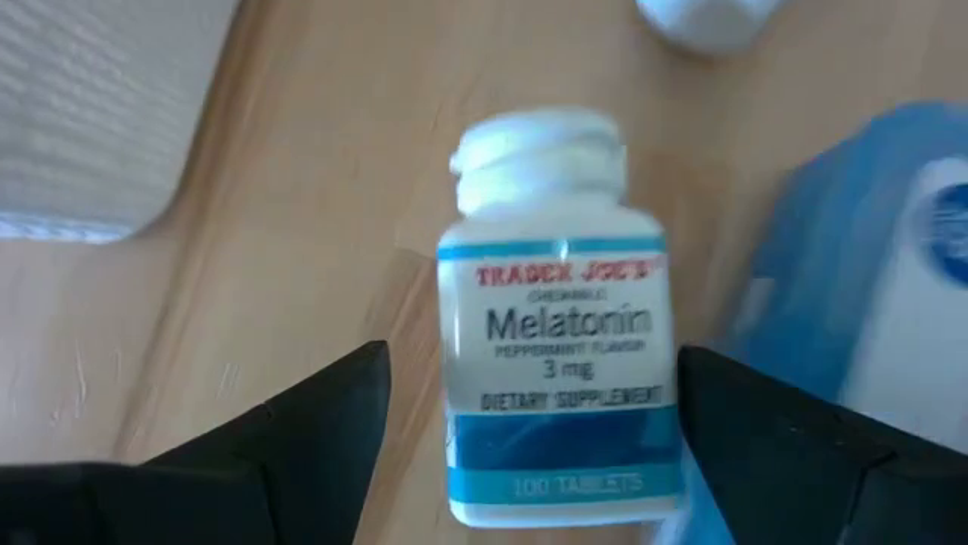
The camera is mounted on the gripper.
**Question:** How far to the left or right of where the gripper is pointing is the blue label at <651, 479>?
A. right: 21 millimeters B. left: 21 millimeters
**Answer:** A.

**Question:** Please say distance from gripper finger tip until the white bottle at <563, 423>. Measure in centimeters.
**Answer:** 1.8 centimeters

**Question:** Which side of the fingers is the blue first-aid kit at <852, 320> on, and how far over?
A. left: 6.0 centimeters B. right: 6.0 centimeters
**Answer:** B.

